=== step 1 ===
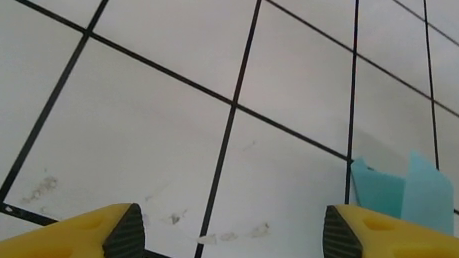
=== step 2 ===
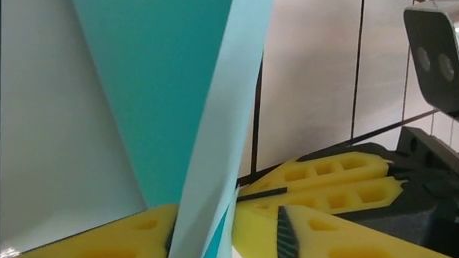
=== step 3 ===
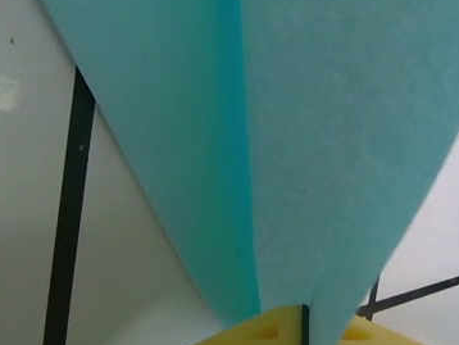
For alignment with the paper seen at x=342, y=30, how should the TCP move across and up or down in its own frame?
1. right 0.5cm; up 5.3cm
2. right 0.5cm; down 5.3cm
1
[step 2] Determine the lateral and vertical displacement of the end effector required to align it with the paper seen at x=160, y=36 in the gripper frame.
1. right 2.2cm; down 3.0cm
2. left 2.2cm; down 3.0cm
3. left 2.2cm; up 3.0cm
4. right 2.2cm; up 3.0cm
3
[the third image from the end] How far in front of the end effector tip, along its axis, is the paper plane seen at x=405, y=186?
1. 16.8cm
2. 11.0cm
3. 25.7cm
1
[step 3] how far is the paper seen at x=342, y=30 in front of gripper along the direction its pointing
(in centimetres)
1.3cm.
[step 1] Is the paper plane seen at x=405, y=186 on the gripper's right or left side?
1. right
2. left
1
